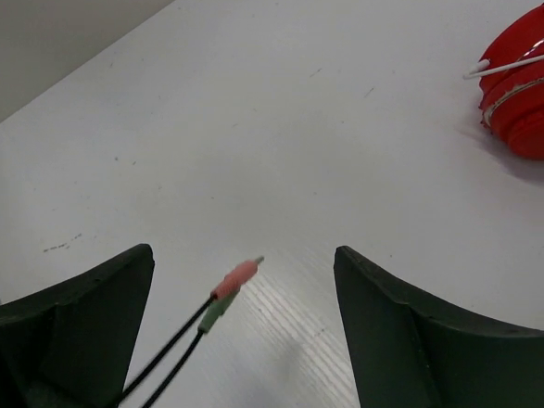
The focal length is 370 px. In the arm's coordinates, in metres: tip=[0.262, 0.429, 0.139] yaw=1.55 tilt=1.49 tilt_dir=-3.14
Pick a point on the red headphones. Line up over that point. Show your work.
Red headphones: at (512, 106)
Spot straight below the gripper: (295, 336)
Offset right in the image ≈ 0.160 m
Offset up in the image ≈ 0.122 m
Image right, in the arm's axes = (cos(yaw), sin(yaw)) = (cos(1.55), sin(1.55)) = (0.021, 1.000)
Image up, in the arm's axes = (-sin(yaw), cos(yaw)) = (-1.000, 0.021)
Move = offset right * image right + offset up * image up = 0.160 * (0.021, 1.000) + 0.122 * (-1.000, 0.021) = (-0.119, 0.163) m
Goal = tip + move = (0.262, 0.429) + (-0.119, 0.163) = (0.143, 0.592) m
Distance to move = sqrt((-0.119)^2 + 0.163^2) = 0.202 m
Lined up before the move (within 0.02 m)? 0.202 >= 0.02, so no
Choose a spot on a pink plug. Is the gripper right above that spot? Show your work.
Pink plug: at (246, 270)
Spot straight below the gripper: (295, 336)
Offset right in the image ≈ -0.033 m
Offset up in the image ≈ 0.048 m
Image right, in the arm's axes = (cos(yaw), sin(yaw)) = (cos(1.55), sin(1.55)) = (0.021, 1.000)
Image up, in the arm's axes = (-sin(yaw), cos(yaw)) = (-1.000, 0.021)
Move = offset right * image right + offset up * image up = -0.033 * (0.021, 1.000) + 0.048 * (-1.000, 0.021) = (-0.049, -0.032) m
Goal = tip + move = (0.262, 0.429) + (-0.049, -0.032) = (0.213, 0.397) m
Distance to move = sqrt((-0.049)^2 + (-0.032)^2) = 0.059 m
Lined up (within 0.02 m)? 0.059 >= 0.02, so no
